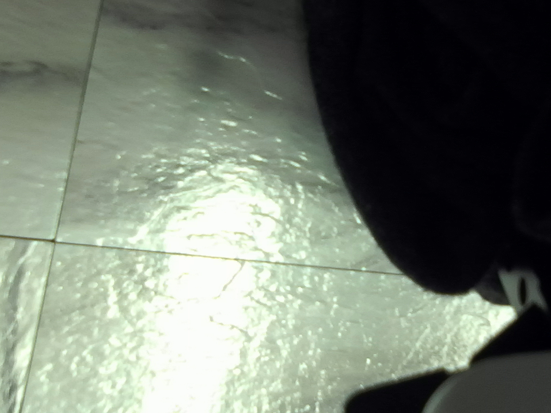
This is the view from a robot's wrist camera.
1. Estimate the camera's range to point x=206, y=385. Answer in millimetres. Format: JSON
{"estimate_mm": 195}
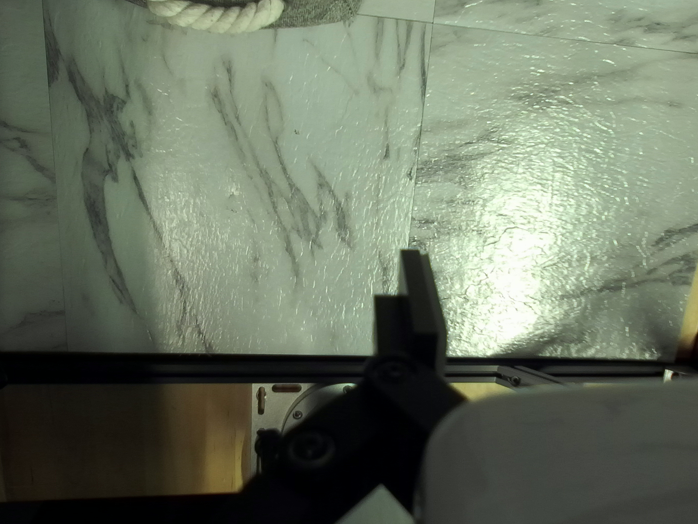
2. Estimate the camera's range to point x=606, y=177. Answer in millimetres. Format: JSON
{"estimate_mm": 505}
